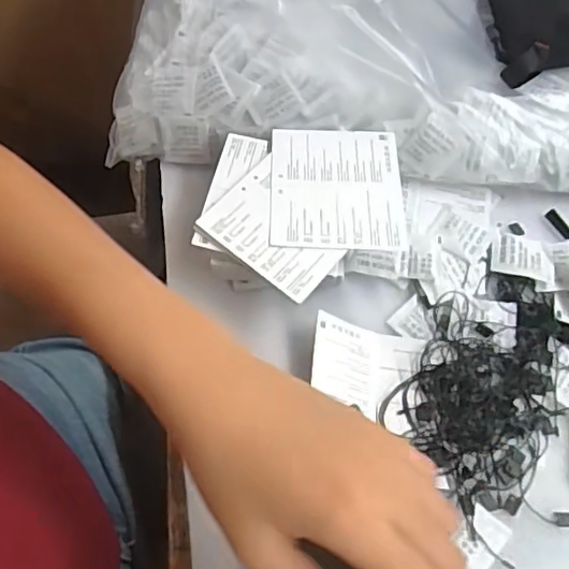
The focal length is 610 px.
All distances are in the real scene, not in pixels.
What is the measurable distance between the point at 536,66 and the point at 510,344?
9.07 inches

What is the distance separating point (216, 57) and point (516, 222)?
0.865ft

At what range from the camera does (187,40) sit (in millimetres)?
464

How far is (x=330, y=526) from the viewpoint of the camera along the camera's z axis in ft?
0.803

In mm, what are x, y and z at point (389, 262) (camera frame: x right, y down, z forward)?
(72, -18, 447)

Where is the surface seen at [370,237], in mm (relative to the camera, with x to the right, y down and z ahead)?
(55, -33, 412)

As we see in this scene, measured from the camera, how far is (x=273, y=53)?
1.506 feet

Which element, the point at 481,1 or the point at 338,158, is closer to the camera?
the point at 338,158

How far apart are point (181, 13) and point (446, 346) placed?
1.052ft

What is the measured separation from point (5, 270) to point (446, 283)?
293 millimetres

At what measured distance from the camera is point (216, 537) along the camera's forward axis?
14.99 inches

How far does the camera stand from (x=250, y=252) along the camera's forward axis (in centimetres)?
40.4

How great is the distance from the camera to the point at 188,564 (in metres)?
0.375

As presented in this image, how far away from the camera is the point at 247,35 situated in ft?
1.513

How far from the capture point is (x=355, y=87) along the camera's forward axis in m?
0.456

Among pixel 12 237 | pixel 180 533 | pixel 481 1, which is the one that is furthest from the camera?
pixel 481 1

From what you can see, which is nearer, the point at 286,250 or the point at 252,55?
the point at 286,250

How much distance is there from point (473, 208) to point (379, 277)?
0.331 ft

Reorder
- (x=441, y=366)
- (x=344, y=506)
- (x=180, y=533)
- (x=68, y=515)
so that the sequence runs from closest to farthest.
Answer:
(x=344, y=506) < (x=68, y=515) < (x=180, y=533) < (x=441, y=366)

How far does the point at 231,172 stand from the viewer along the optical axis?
0.436 m

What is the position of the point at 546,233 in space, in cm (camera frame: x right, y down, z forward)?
(19.5, -4.2, 48.7)

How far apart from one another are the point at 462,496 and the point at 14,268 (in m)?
0.285
